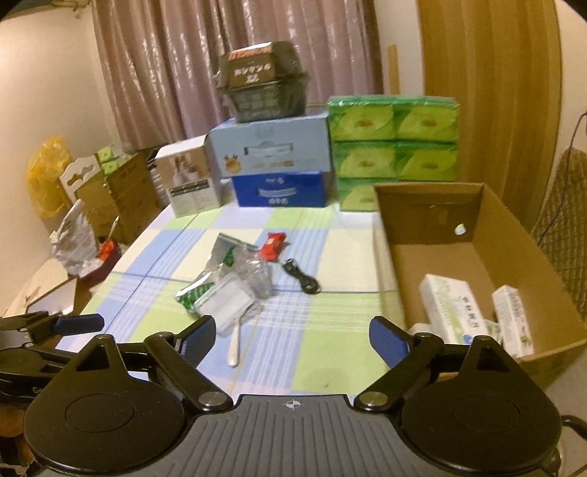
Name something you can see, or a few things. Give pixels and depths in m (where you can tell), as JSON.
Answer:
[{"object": "black cable", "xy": [301, 279]}, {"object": "cardboard box", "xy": [550, 272]}, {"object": "red snack packet", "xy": [273, 247], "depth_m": 0.519}, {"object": "white spoon handle", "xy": [234, 349], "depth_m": 0.373}]

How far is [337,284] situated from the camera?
453 mm

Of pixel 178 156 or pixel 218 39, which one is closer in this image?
pixel 178 156

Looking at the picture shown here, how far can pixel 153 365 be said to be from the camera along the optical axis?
7.3 centimetres

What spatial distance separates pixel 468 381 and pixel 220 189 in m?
0.749

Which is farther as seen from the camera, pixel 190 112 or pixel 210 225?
pixel 190 112

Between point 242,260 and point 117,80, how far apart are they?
197.4cm

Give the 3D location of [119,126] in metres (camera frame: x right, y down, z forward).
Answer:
(-1.296, -0.953, 1.593)

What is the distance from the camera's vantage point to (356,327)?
380 millimetres

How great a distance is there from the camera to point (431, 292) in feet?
1.014

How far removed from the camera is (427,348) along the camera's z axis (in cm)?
8.2

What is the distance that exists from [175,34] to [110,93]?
2.313ft

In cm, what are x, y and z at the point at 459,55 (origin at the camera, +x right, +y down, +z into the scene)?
(44.0, -52.3, 47.8)

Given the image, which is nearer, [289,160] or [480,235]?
[480,235]

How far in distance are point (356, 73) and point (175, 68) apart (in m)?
1.077

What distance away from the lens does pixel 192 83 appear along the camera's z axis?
1.367 metres

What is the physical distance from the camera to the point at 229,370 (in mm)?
349

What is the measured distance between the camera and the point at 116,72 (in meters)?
1.345
